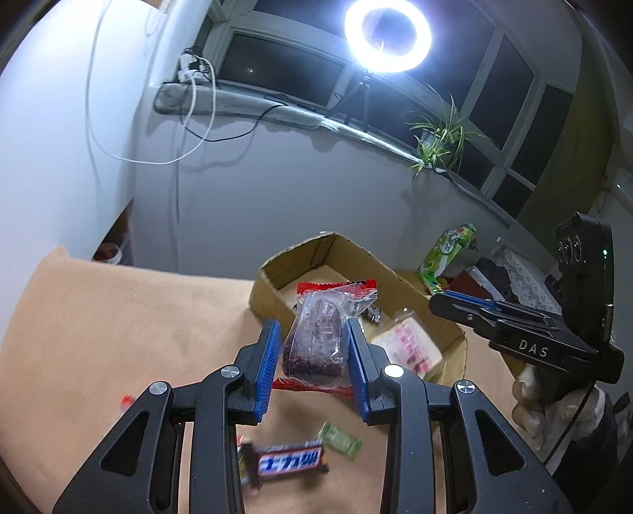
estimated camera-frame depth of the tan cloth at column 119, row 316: 7.7 inches
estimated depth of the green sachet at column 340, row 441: 7.4 inches
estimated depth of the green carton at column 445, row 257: 34.7 inches
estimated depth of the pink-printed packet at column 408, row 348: 9.8 inches
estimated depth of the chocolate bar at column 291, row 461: 5.8 inches
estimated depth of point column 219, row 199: 24.5 inches
